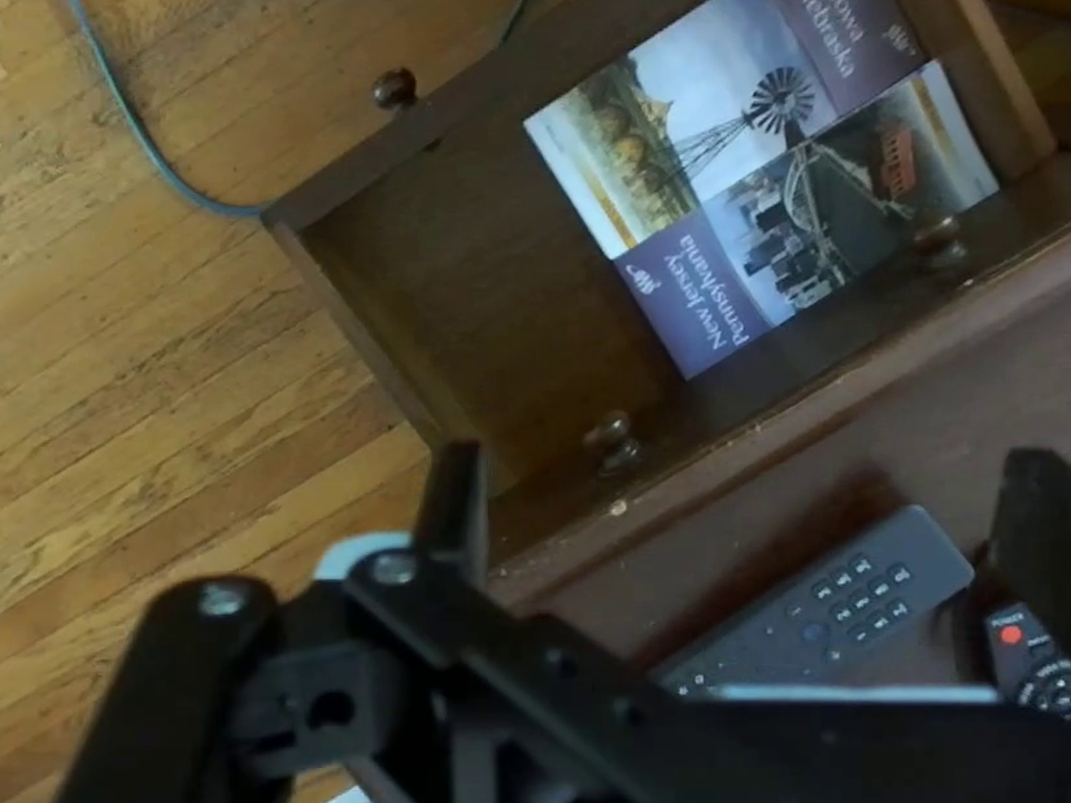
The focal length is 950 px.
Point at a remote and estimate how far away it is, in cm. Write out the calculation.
Location: (882, 581)
Edges: (730, 684), (948, 538)
Size in pixels = √((948 - 730)² + (684 - 538)²) = 262 px
Actual size ≈ 10.8 cm
Distance from the camera = focal length · actual size / size in pixels = 950 · 10.8 / 262 = 39.2 cm
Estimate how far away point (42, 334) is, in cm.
105.0
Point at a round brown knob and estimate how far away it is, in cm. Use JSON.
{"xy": [397, 85], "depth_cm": 52.3}
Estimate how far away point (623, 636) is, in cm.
42.1
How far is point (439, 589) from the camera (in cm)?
11.2
